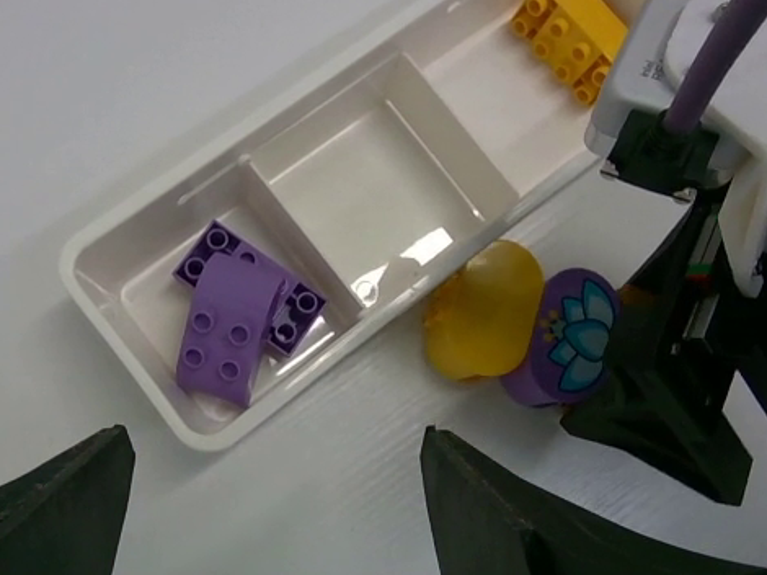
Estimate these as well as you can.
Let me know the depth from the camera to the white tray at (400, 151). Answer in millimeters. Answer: 315 mm.
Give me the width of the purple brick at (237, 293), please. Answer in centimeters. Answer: 3.2 cm.
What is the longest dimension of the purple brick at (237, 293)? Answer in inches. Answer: 2.2 in.
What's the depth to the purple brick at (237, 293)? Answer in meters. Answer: 0.258 m.
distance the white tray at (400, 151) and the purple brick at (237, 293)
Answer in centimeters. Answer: 12.1 cm.
